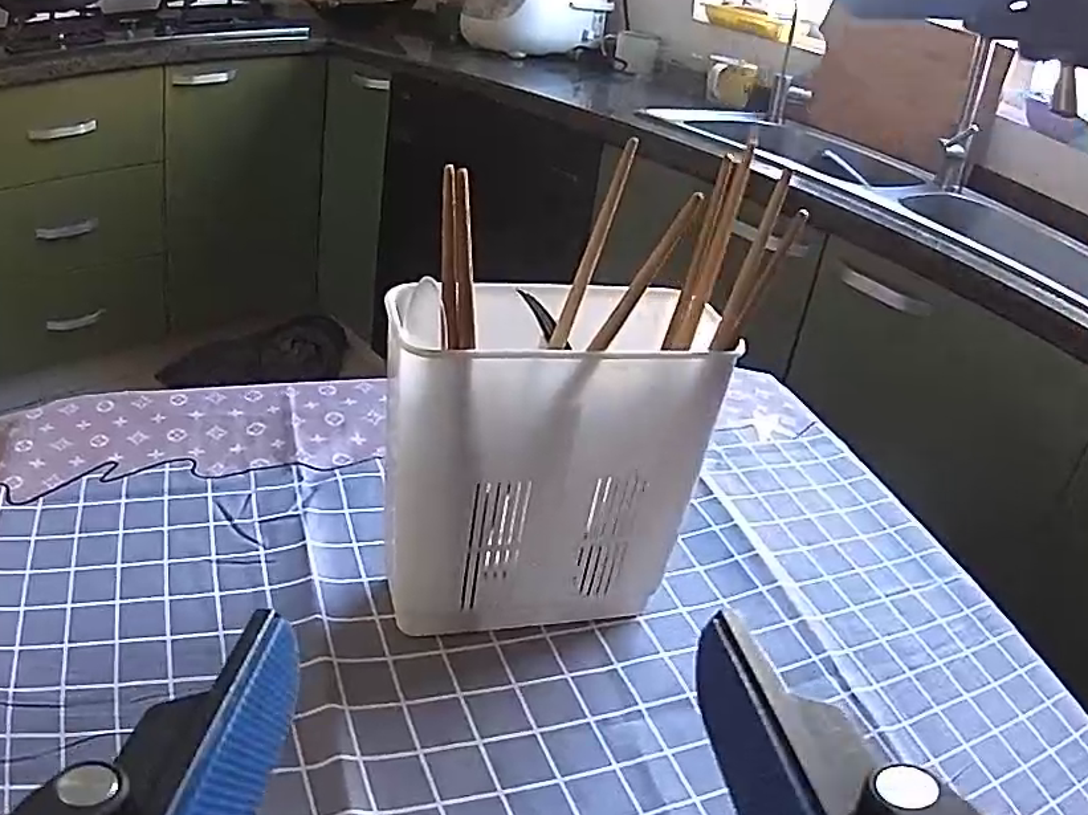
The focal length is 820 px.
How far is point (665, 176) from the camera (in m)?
1.106
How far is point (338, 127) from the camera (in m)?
1.766
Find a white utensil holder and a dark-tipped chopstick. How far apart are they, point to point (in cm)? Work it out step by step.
White utensil holder: at (541, 476), depth ≈ 33.7 cm
Dark-tipped chopstick: at (615, 190), depth ≈ 31.0 cm
Difference across the image ≈ 11.7 cm
Depth difference = 33.7 − 31.0 = 2.7 cm
Total distance = √(difference across the image² + depth difference²) = √(11.7² + 2.7²) = 12.0 cm
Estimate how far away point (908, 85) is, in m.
1.234
